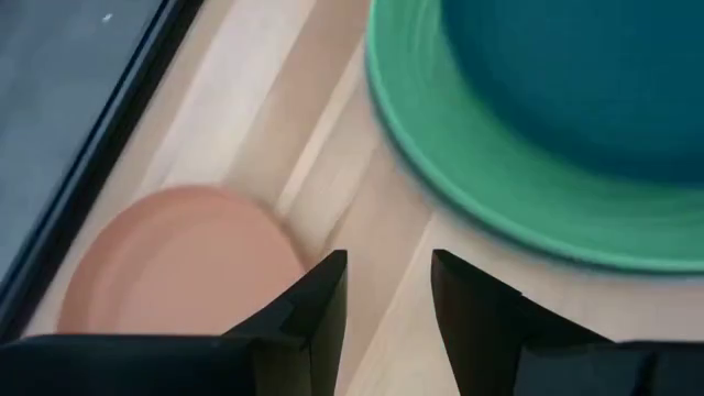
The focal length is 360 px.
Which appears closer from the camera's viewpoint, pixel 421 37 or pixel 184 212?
pixel 421 37

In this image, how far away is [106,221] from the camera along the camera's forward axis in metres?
0.263

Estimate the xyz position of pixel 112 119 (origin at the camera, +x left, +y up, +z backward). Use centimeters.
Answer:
(18.3, 6.2, -26.6)

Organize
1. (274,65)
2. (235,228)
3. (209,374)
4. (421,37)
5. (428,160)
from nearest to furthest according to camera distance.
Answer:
1. (209,374)
2. (428,160)
3. (421,37)
4. (235,228)
5. (274,65)

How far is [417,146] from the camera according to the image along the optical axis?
182mm

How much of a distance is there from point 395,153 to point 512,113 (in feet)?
0.224

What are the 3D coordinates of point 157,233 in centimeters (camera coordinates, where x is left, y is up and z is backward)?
(13.5, -2.2, -24.3)

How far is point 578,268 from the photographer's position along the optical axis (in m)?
0.179

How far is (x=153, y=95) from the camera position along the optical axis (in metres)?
0.278

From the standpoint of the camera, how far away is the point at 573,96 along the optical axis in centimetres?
19.1

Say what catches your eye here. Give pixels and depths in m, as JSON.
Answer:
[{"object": "brown plate", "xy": [176, 259], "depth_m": 0.241}]

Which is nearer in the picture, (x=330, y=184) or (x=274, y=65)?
(x=330, y=184)

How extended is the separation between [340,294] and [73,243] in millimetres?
280

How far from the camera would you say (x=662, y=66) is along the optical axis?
0.599 ft

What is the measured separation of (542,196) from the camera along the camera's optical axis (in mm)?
177

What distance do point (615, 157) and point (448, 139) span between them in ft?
0.275

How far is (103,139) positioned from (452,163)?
0.837 ft

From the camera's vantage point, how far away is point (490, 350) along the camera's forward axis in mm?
69
